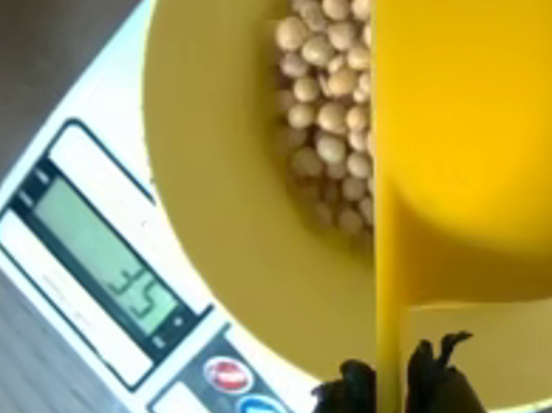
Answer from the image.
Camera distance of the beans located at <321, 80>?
The camera is 21.2 cm from the beans located at <321, 80>.
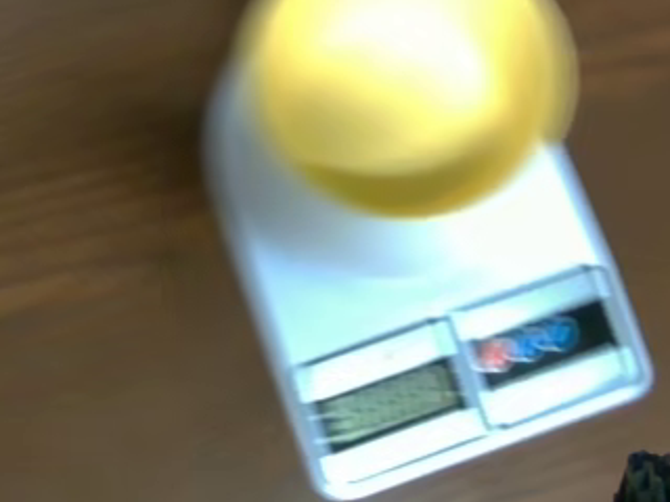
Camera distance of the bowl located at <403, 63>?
The camera is 29.3 cm from the bowl located at <403, 63>.
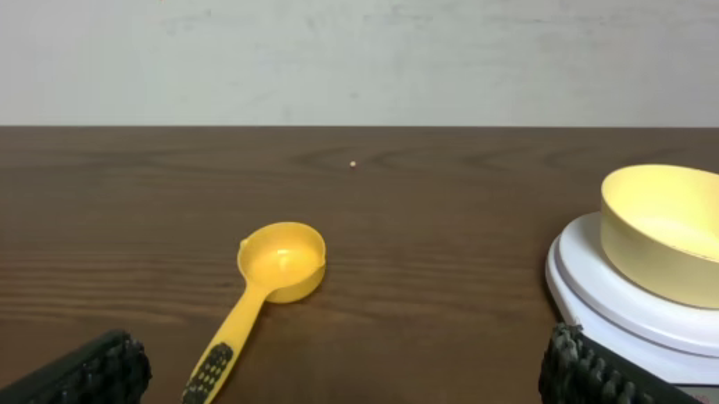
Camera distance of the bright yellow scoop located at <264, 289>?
The camera is 31.4 cm from the bright yellow scoop located at <264, 289>.
